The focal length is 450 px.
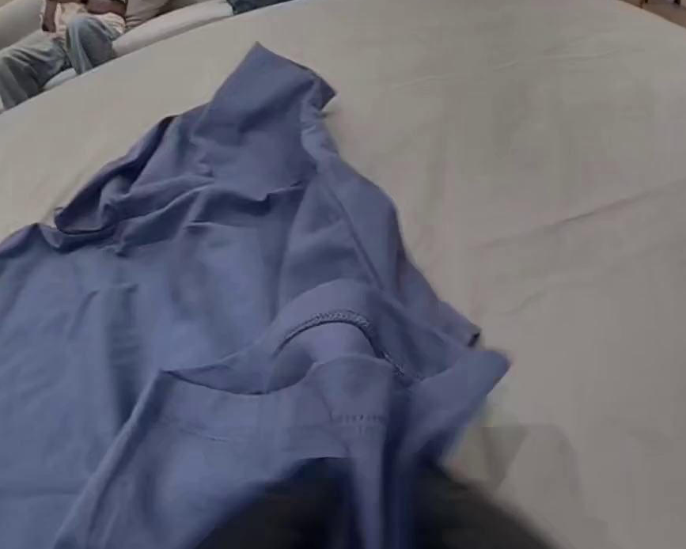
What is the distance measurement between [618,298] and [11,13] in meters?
2.770

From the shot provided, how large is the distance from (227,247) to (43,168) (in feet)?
0.960

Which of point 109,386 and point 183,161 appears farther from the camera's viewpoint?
point 183,161

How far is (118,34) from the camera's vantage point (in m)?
1.512

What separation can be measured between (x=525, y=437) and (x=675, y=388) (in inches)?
2.65

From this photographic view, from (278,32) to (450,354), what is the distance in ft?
1.788

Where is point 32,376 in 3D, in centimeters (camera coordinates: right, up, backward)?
(-19.5, -6.3, -23.5)

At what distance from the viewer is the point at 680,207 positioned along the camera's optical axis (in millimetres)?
205

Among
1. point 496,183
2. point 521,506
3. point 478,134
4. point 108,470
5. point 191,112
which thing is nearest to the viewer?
point 521,506

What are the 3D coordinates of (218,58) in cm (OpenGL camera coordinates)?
(-16.5, 28.2, -53.3)

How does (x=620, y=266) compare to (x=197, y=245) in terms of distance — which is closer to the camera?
(x=620, y=266)

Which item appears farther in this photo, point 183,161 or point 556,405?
point 183,161

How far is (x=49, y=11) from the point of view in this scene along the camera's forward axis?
155.9 centimetres

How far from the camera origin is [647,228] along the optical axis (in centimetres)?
19.9

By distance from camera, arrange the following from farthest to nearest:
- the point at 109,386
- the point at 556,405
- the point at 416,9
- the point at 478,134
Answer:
the point at 416,9, the point at 478,134, the point at 109,386, the point at 556,405

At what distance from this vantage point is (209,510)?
6.43 inches

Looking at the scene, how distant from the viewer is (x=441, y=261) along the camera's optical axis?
0.687ft

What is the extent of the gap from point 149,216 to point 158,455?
0.470ft

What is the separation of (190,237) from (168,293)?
0.122ft

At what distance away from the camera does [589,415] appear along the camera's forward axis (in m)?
0.145

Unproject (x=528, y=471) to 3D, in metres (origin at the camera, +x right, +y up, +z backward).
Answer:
(0.063, -0.068, -0.137)

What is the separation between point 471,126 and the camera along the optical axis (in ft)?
0.951

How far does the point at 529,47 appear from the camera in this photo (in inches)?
15.24
